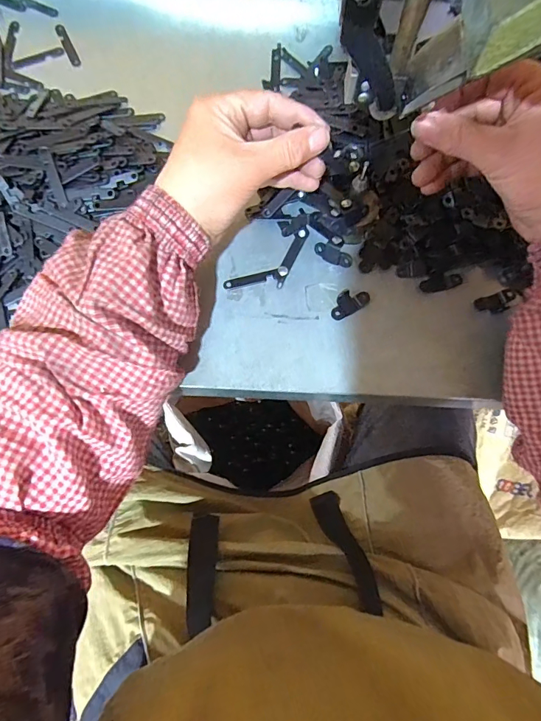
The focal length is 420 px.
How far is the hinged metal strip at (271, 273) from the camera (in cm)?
33.9
